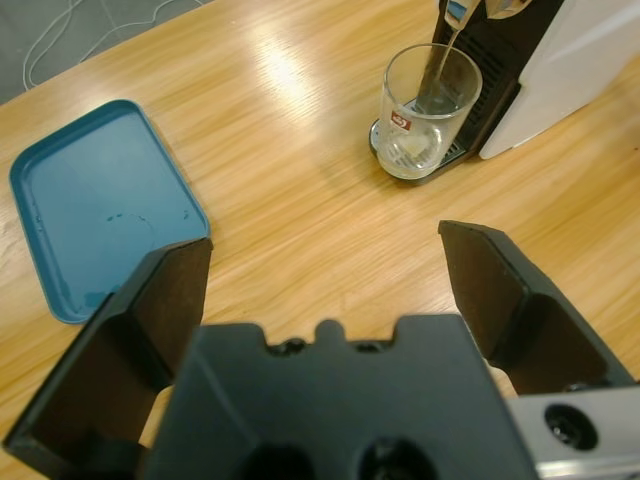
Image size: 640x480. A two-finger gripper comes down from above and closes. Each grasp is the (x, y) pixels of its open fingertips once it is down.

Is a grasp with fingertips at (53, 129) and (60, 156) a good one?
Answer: Yes

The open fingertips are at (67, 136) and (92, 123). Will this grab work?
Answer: No

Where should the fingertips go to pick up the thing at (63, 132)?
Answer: [[23, 249], [46, 234]]

